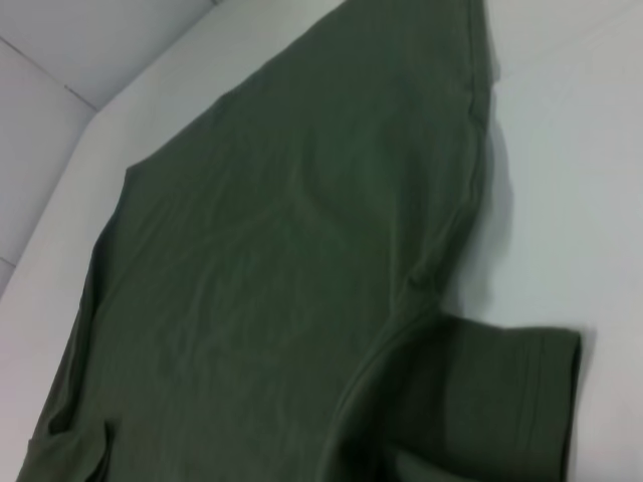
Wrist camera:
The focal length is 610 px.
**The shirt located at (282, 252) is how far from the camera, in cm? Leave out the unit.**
44.2

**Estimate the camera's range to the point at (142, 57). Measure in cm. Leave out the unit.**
112.9

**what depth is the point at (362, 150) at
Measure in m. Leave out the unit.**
0.446

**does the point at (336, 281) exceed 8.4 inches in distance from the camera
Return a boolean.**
true

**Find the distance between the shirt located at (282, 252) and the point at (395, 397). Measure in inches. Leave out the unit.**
7.3

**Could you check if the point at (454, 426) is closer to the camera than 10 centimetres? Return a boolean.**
false

